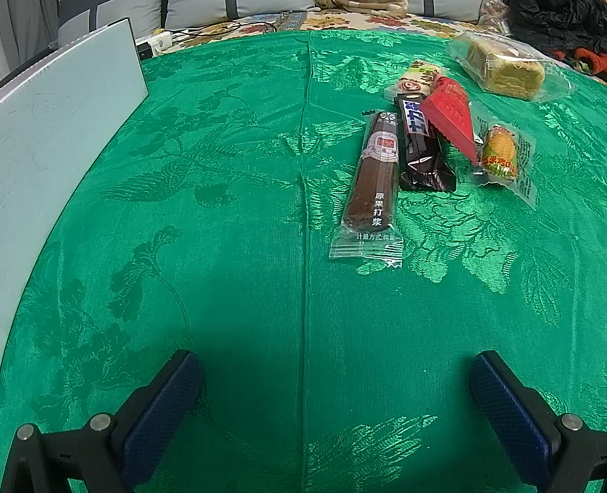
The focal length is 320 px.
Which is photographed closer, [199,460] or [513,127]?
[199,460]

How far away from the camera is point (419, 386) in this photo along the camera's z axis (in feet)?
0.333

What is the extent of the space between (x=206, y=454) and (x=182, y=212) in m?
0.125

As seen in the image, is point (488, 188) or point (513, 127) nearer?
point (488, 188)

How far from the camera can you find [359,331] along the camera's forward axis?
118 millimetres

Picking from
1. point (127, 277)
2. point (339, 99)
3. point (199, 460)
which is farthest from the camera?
point (339, 99)

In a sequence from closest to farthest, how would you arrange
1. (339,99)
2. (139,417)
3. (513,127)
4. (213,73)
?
(139,417) → (513,127) → (339,99) → (213,73)

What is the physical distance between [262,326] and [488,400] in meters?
0.089

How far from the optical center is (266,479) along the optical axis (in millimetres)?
86

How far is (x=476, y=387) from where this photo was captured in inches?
3.67

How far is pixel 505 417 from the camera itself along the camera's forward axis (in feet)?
0.229

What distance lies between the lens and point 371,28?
26.95 inches

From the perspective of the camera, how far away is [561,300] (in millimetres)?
114

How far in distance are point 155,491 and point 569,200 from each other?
0.276 metres

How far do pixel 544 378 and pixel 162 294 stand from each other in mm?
172

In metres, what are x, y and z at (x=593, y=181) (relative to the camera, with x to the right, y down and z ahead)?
(0.226, -0.056, 0.168)

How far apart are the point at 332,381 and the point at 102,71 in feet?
0.994

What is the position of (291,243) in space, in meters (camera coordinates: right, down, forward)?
(-0.006, -0.001, 0.148)

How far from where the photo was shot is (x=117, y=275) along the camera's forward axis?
145 millimetres

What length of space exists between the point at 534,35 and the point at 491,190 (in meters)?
1.145

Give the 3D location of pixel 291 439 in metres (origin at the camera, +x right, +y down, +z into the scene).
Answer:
(-0.005, 0.066, 0.095)

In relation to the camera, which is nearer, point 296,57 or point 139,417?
point 139,417

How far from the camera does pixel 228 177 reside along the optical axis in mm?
185
